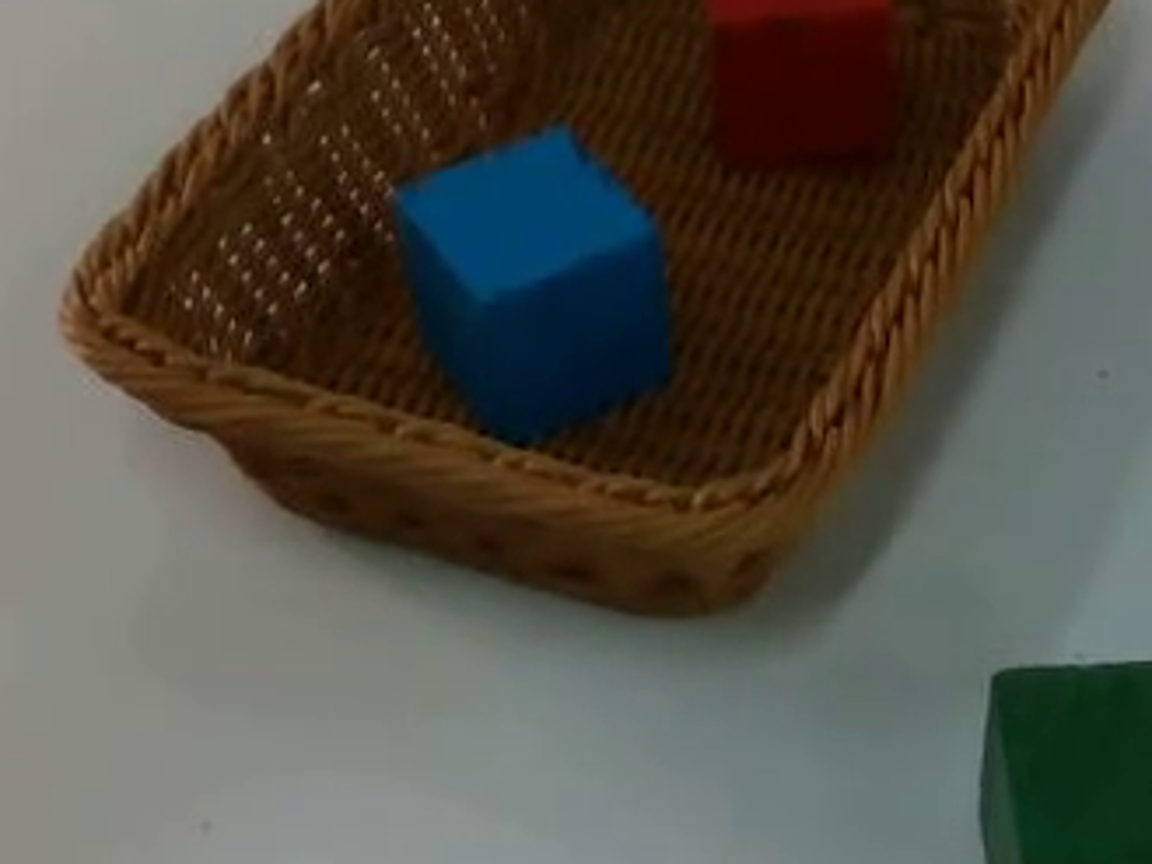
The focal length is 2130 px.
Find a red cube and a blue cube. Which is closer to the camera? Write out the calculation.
Red cube: pixel (800, 5), depth ≈ 57.1 cm
Blue cube: pixel (537, 264), depth ≈ 50.8 cm
Compare the depths: 50.8 < 57.1
Answer: blue cube
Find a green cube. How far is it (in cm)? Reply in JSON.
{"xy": [1125, 844], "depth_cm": 41.1}
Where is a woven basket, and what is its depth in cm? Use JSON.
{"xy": [519, 1], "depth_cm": 63.8}
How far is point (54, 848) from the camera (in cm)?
47.8
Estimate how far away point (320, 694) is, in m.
0.505
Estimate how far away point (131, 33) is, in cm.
68.2
